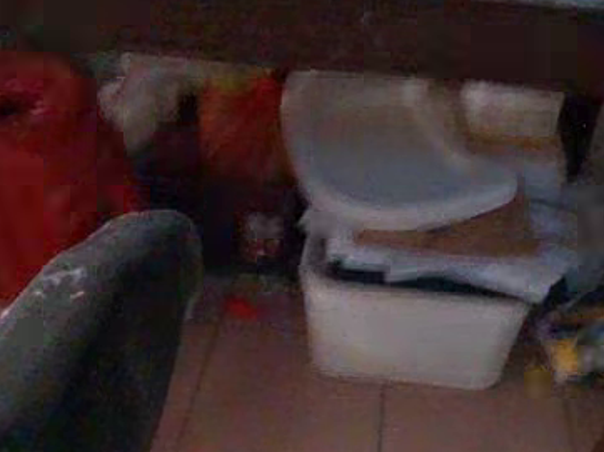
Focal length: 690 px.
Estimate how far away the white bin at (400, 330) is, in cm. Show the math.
Real span ≈ 28.7 cm
Edge pixels: (306, 301), (504, 362)
Span in pixels = √((504 - 306)² + (362 - 301)²) = 207 px
Distance from the camera = focal length · real span / span in pixels = 690 · 28.7 / 207 = 95.7 cm
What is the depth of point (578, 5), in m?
0.422
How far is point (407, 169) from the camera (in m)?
0.932
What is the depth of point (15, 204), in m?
0.639
